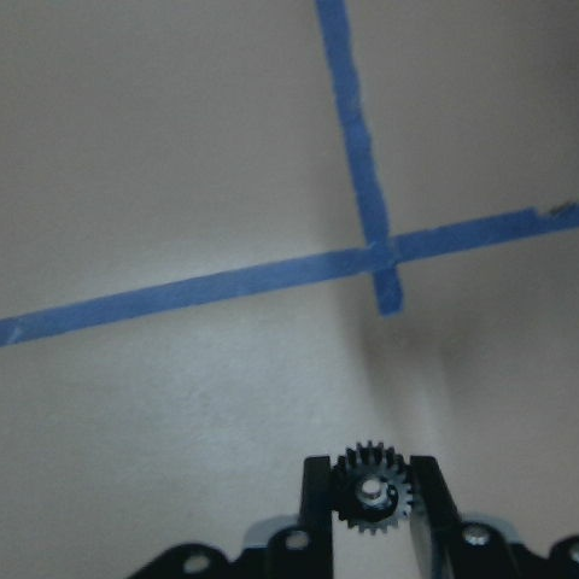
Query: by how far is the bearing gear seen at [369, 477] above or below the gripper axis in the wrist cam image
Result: up 12 millimeters
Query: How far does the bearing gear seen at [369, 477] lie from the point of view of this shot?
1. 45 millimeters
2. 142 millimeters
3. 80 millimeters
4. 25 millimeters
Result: 2
